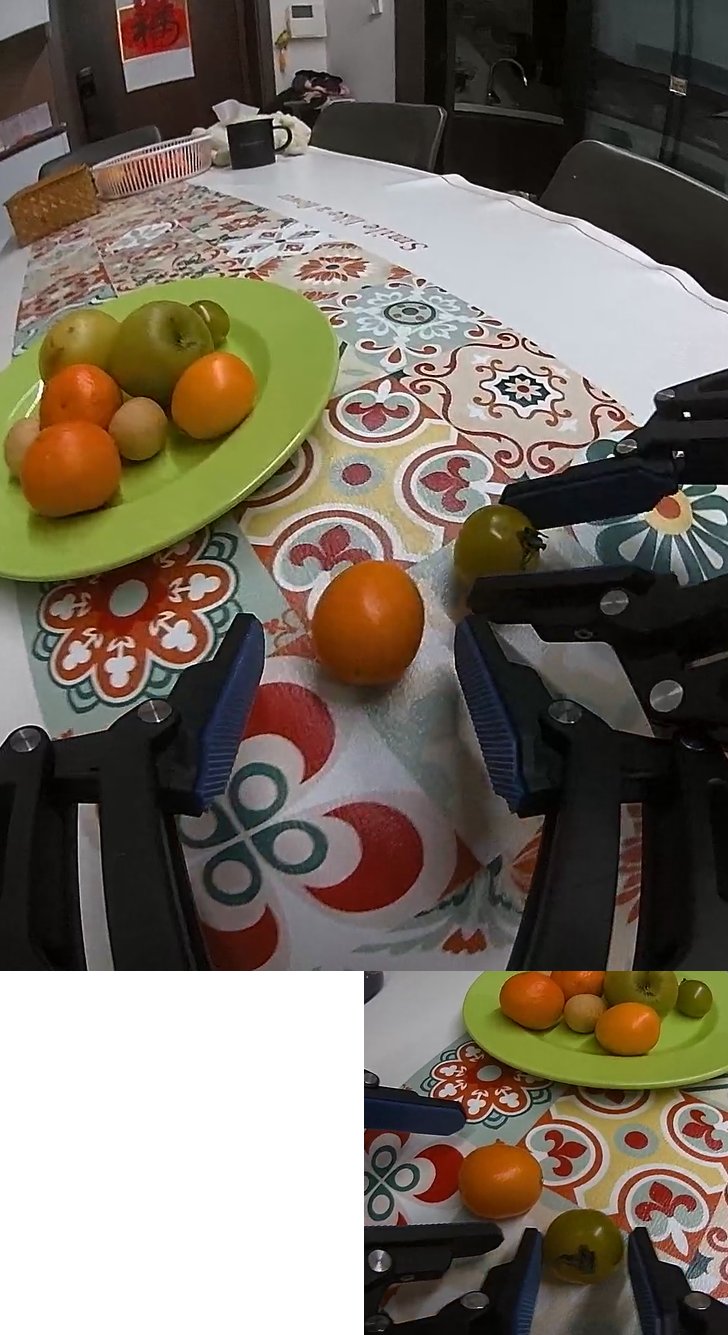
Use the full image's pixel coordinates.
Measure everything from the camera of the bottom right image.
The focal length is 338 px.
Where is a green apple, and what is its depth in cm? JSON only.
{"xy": [642, 980], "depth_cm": 18.8}
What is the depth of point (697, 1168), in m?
0.158
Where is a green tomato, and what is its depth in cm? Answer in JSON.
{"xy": [582, 1246], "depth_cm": 11.2}
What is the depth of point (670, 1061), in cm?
18.2
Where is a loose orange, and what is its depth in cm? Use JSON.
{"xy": [501, 1181], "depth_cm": 12.7}
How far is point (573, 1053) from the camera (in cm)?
18.9
